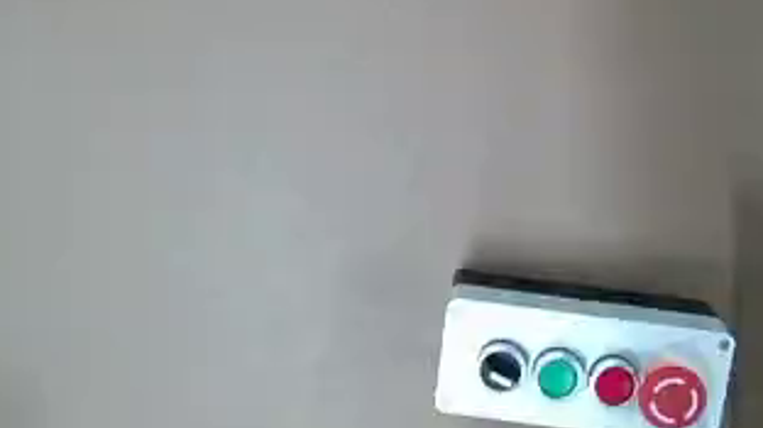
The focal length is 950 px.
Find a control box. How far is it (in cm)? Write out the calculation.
Position in the image: (536, 353)
Edges: (444, 340), (730, 377)
Size in the image = sqrt((730 - 444)^2 + (377 - 340)^2) = 288 px
Physical size ≈ 17.0 cm
Distance = focal length * physical size / size in the image = 950 * 17.0 / 288 = 56.1 cm
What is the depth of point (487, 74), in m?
0.59
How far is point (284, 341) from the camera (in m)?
0.62
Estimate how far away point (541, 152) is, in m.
0.60
